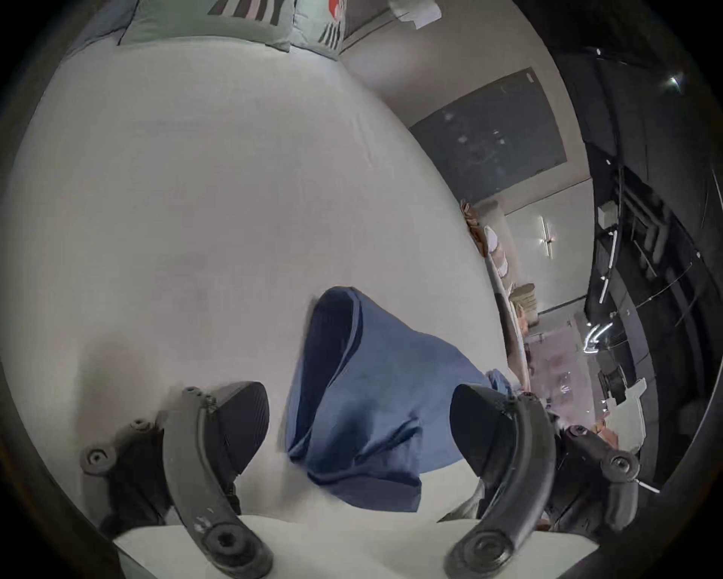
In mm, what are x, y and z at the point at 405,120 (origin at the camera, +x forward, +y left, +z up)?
(2038, -528, 2046)

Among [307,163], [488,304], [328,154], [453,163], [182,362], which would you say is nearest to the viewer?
[182,362]

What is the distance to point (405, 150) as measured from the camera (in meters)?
0.566

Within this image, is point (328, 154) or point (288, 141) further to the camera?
point (328, 154)

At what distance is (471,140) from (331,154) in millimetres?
2900

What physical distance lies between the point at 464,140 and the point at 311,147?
2900 millimetres

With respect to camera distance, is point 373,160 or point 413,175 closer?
point 373,160

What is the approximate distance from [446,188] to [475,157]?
198.2cm

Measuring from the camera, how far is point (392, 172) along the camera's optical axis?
374 mm

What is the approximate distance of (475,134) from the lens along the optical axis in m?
1.988

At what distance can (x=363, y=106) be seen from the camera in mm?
450

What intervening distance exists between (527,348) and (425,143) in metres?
7.407

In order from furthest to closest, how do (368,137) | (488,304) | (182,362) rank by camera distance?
(488,304) > (368,137) > (182,362)

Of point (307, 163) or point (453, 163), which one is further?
point (453, 163)

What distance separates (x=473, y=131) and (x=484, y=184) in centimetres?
80.9

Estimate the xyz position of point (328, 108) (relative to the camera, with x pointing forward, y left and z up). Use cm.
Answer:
(27.6, 5.6, 30.6)

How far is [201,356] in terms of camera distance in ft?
0.253

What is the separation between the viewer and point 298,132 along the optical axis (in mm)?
189

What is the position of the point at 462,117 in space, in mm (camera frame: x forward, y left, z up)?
(1854, -1210, 2080)

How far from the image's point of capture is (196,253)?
0.089m

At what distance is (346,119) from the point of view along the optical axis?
0.308 metres

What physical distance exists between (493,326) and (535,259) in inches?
153.46

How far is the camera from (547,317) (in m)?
4.573
